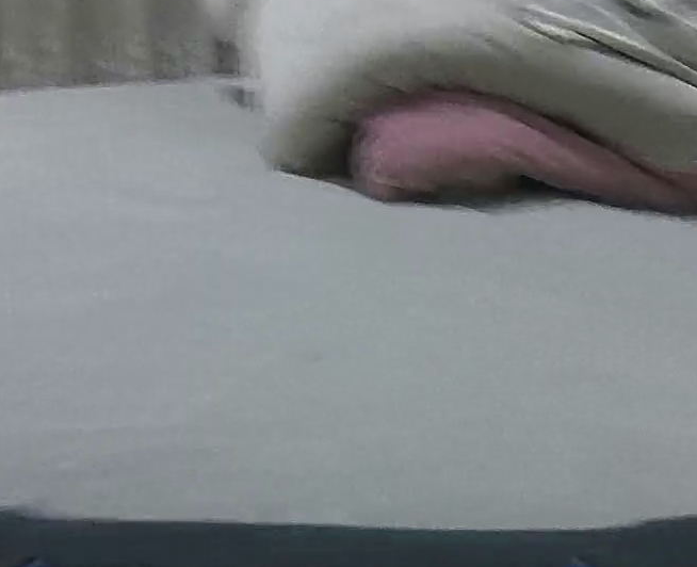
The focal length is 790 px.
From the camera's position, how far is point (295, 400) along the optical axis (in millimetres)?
317

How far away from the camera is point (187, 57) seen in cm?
248.5

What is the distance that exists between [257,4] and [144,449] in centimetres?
67.5

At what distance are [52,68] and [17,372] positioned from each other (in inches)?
91.88

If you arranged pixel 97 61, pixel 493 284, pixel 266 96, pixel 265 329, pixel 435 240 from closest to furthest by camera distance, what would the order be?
pixel 265 329 → pixel 493 284 → pixel 435 240 → pixel 266 96 → pixel 97 61

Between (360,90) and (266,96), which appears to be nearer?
(360,90)

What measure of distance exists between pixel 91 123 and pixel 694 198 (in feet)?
2.49

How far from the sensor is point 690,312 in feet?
1.35

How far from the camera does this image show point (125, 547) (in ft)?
0.63

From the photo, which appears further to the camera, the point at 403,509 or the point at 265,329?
the point at 265,329

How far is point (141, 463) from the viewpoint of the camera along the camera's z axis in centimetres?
27.1

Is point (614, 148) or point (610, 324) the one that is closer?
point (610, 324)

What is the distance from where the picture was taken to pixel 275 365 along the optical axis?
34.9 cm

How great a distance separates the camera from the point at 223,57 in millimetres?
2513

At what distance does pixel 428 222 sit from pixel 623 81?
0.723 ft

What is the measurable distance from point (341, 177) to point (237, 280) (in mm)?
298

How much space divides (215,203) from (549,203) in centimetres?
27.0

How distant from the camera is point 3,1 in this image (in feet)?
7.52

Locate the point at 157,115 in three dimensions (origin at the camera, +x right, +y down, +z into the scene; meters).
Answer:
(-0.267, -0.242, 1.084)

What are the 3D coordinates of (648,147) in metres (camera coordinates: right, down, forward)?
(0.256, -0.120, 0.638)

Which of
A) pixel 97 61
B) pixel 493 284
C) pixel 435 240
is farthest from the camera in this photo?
pixel 97 61

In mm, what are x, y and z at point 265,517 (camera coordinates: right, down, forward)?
(-26, 74, 244)

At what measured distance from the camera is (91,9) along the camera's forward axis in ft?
7.78
